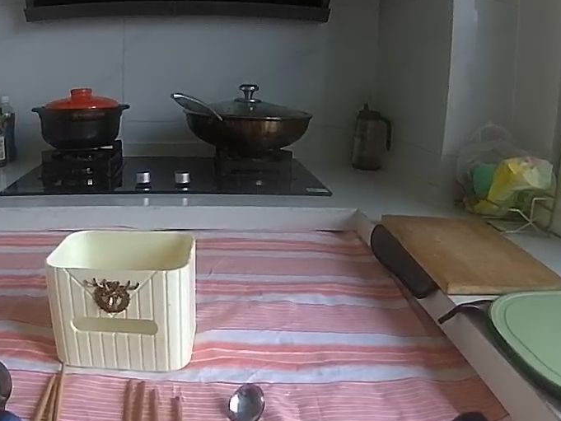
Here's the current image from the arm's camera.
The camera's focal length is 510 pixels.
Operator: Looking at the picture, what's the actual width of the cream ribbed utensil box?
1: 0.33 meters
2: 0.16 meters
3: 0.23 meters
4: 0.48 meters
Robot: 2
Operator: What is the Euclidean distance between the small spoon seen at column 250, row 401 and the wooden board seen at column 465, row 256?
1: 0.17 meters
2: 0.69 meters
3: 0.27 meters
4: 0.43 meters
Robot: 4
